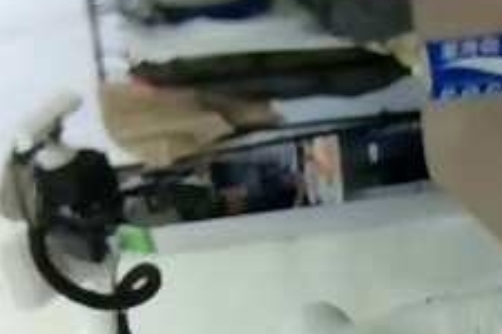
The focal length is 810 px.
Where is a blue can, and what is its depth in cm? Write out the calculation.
Location: (476, 65)
Edge pixels: (493, 34), (500, 92)
Apparent size = √((500 − 493)² + (92 − 34)²) = 58 px
Physical size ≈ 4.9 cm
Distance = focal length × physical size ÷ apparent size = 810 × 4.9 ÷ 58 = 68.4 cm
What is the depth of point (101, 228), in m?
0.806
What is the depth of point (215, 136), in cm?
196.4
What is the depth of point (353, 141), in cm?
272.8
